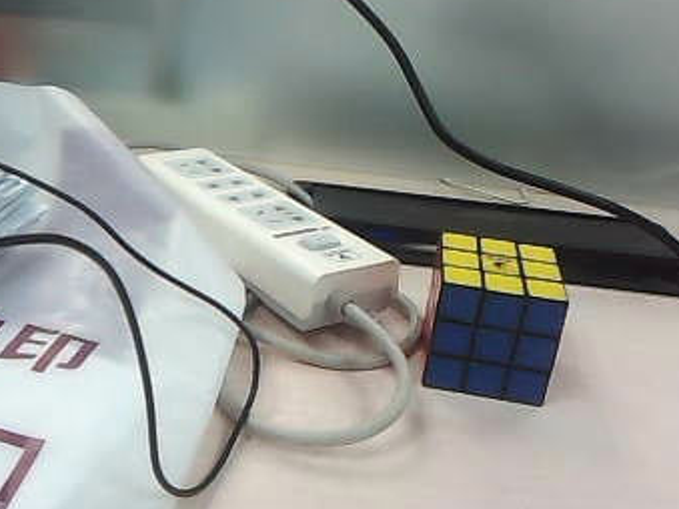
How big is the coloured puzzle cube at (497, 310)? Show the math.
True size: about 7.7 cm
Edge pixels: (483, 396), (509, 242)
Size in the image = sqrt((509 - 483)^2 + (396 - 242)^2) = 156 px
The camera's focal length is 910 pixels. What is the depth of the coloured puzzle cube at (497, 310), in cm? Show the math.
Distance = focal length * true size / size in the image = 910 * 7.7 / 156 = 44.9 cm
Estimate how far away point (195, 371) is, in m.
0.383
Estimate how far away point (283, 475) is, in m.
0.372
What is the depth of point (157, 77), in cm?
67.6
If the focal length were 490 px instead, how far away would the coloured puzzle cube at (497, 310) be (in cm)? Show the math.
Distance = focal length * true size / size in the image = 490 * 7.7 / 156 = 24.2 cm
